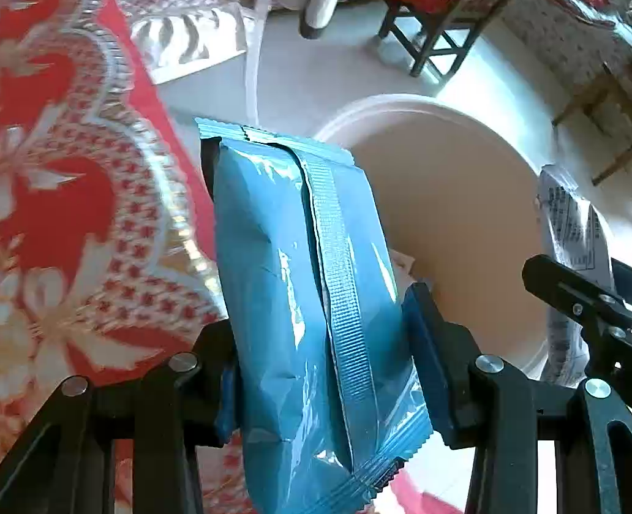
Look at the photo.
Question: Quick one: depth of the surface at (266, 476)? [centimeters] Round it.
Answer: 8 centimeters

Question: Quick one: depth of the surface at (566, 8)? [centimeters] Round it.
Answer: 129 centimeters

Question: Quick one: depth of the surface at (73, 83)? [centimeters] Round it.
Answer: 19 centimeters

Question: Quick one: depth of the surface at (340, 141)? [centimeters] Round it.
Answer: 31 centimeters

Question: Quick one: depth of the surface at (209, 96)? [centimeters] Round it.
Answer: 108 centimeters

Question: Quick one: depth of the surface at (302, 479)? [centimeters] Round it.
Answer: 8 centimeters

